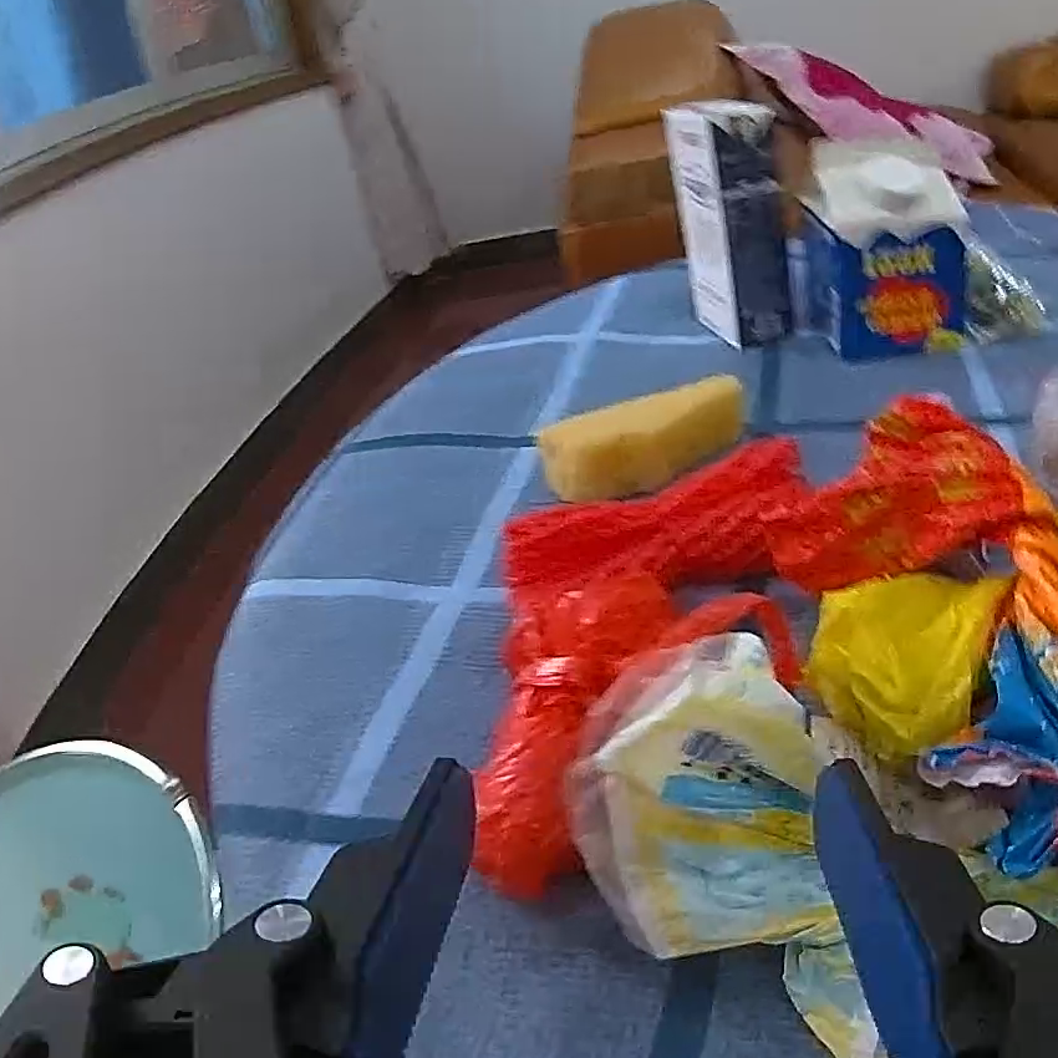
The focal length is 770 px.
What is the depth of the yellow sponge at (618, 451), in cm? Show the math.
Actual size ≈ 8.8 cm
Endpoints: (543, 473), (746, 416)
Size in the image = √((746 - 543)² + (473 - 416)²) = 211 px
Depth = focal length · actual size / size in the image = 770 · 8.8 / 211 = 32.1 cm
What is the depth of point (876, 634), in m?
0.172
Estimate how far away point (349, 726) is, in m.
0.230
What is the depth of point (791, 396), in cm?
35.7
